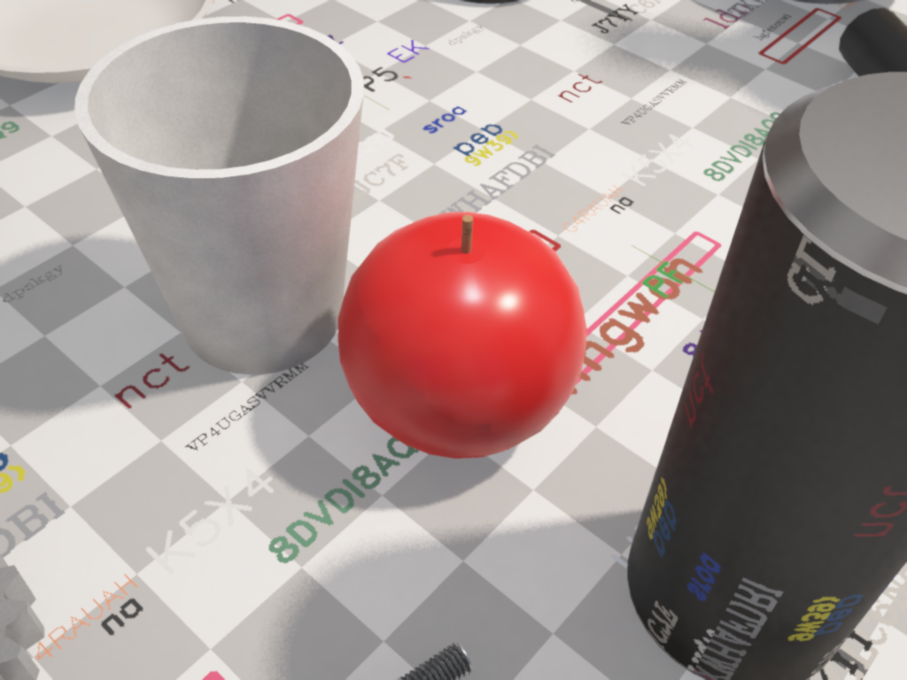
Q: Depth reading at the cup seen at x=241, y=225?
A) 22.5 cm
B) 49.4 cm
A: A)
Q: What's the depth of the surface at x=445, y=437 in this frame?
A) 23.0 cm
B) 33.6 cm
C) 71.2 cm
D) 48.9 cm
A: A)
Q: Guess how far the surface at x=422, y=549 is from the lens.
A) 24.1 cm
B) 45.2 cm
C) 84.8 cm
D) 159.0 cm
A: A)
